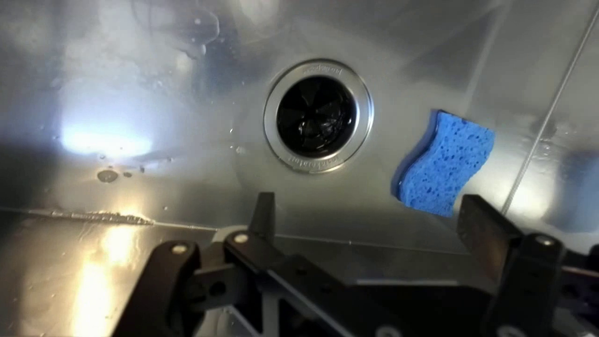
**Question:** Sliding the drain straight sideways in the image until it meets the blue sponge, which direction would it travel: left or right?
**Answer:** Right

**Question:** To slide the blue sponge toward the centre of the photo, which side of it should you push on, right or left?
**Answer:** Right

